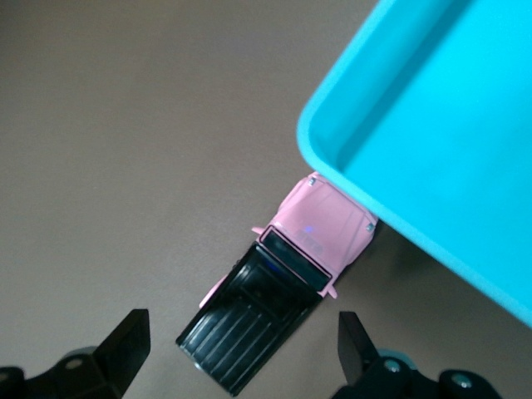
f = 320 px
Prompt: To slide the teal bin @ [416, 124] to the nearest side edge of the photo, which way should it move, left or right?
1: right
2: left
Response: 1

Prompt: Would swinging the camera left bring the teal bin @ [416, 124] closer to the middle of the image?
1: yes
2: no
Response: 2

